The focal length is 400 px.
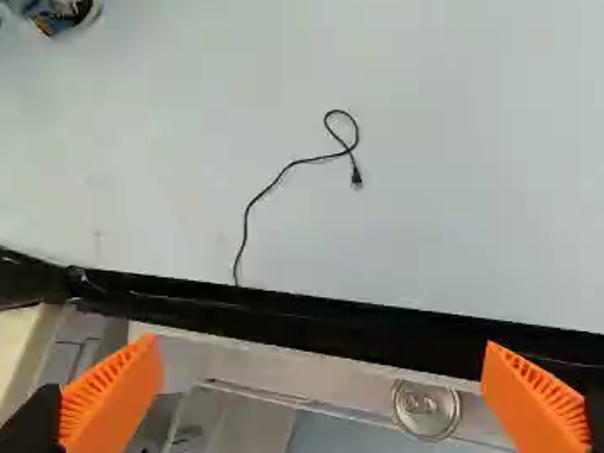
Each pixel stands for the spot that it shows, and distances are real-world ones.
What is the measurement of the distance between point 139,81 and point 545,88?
1458 mm

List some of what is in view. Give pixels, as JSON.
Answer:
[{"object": "cable", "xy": [295, 163]}]

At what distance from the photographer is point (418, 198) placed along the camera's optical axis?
3.769 ft

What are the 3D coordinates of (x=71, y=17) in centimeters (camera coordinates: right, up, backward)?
(-102.6, 93.0, -196.2)

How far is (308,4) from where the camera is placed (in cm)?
154.4

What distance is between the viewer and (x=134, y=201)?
1509 mm

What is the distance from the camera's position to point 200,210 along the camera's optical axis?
4.581 feet

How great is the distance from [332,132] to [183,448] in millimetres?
974

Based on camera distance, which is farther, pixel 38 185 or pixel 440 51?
pixel 38 185

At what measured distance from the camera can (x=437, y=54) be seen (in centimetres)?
129.1

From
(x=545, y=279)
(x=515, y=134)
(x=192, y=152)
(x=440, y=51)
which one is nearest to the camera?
(x=545, y=279)

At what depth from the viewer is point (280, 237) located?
49.52 inches

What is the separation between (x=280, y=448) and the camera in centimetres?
99.0

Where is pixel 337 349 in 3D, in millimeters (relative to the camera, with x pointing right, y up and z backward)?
(26, -88, -282)

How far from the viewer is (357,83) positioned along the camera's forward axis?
1354mm

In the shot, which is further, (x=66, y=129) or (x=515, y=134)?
(x=66, y=129)

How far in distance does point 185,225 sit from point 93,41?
3.557 feet

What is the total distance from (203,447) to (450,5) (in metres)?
1.449
